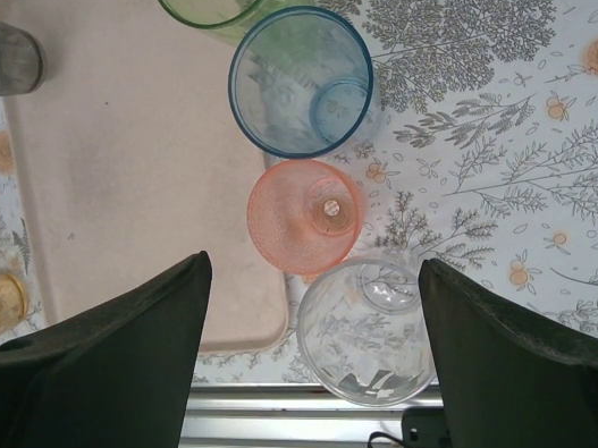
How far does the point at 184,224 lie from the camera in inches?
16.79

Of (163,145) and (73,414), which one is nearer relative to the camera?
(73,414)

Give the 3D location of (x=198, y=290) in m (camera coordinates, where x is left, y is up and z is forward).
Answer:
(0.031, -0.020, 0.139)

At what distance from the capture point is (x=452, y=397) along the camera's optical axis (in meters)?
0.114

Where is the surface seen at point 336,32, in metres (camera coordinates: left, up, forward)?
(-0.021, 0.108, 0.247)

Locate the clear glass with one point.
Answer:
(367, 330)

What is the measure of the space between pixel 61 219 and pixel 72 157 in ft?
0.216

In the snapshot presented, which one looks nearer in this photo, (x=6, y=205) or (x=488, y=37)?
(x=488, y=37)

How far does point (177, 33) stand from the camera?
408 mm

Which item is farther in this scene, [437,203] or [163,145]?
[163,145]

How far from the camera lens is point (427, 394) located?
1.257 feet

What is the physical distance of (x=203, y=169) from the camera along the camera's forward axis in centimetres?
41.4

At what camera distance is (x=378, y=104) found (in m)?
0.323

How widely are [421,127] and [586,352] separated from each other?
0.309m

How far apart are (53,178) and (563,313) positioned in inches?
19.27

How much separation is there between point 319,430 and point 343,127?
0.274 m

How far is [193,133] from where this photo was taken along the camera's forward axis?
414 millimetres

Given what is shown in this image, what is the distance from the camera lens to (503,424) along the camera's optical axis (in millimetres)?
82
